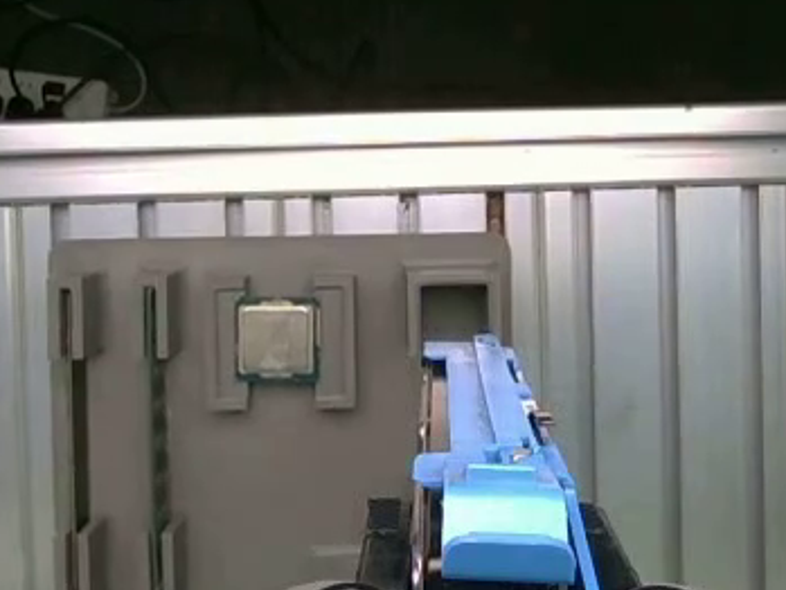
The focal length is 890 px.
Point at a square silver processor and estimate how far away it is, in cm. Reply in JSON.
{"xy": [273, 329], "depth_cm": 38.8}
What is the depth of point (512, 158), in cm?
41.2
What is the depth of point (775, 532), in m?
0.418
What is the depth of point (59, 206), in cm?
40.5
